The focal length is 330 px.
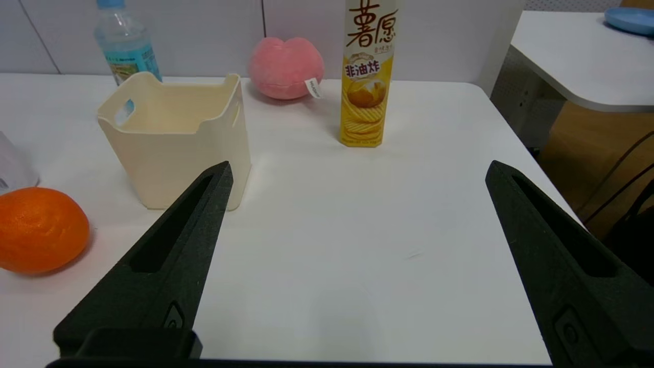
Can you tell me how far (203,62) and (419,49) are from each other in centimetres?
40.3

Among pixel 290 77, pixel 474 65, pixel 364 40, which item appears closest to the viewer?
pixel 364 40

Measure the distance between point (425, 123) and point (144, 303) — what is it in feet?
1.682

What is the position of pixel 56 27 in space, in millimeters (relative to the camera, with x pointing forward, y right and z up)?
(583, -485, 281)

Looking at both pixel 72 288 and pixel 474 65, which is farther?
pixel 474 65

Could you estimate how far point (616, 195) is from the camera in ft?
4.822

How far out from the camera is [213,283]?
31.0cm

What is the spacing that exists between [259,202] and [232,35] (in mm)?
362

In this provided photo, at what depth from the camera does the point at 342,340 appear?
272mm

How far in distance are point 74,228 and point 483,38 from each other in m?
0.656

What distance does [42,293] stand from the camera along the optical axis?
11.71 inches

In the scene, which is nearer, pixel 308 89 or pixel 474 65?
pixel 308 89

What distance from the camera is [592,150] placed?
1751mm

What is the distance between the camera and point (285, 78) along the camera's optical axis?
51.2 cm

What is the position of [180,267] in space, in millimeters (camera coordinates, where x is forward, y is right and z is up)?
(78, -35, -19)

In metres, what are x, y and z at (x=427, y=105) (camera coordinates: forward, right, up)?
(0.572, 0.170, 0.139)

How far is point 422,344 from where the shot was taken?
0.270 metres

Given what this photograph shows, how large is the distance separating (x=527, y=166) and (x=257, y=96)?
43.8 cm

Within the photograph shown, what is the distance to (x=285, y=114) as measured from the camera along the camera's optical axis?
539 mm

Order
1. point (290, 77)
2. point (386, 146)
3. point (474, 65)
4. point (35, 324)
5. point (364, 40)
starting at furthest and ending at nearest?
point (474, 65), point (290, 77), point (386, 146), point (364, 40), point (35, 324)

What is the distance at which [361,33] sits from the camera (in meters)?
0.364

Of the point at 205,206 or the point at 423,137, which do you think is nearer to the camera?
the point at 205,206
